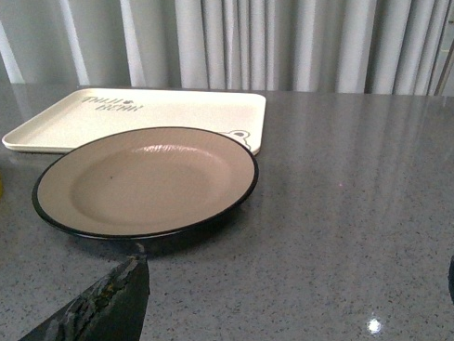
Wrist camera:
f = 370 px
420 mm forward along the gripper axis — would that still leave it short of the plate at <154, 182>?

No.

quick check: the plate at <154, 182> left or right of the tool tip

Left.

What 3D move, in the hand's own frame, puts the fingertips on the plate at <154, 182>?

Left: 131 mm; down: 141 mm; forward: 290 mm.

